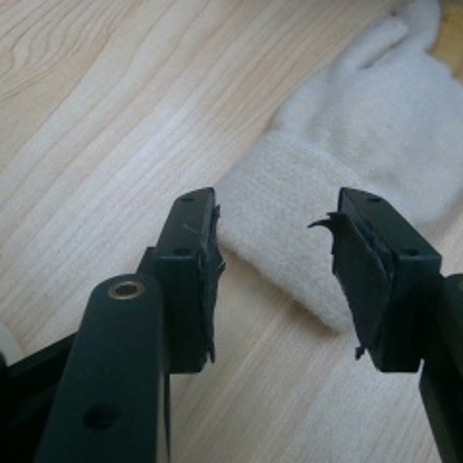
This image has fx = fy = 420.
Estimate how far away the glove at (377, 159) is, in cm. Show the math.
True size ≈ 8.9 cm
Edges: (295, 92), (447, 217)
Size in pixels = √((447 − 295)² + (217 − 92)²) = 197 px
Distance from the camera = focal length × true size / size in pixels = 420 × 8.9 / 197 = 19.0 cm
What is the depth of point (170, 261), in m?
0.08
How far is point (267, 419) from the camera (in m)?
0.14
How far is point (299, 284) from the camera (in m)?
0.15
